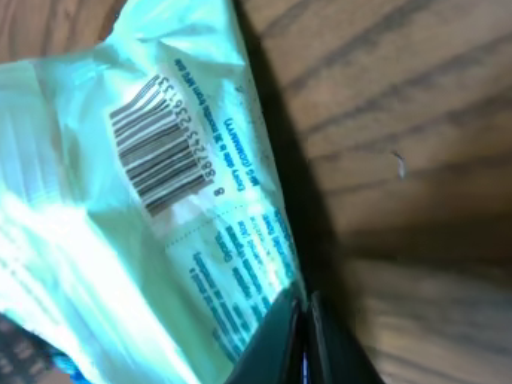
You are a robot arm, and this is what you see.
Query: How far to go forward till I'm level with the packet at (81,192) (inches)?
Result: Something like 0.6 inches.
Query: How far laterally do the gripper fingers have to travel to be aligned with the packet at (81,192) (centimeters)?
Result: Maybe 4.6 centimeters to the left.
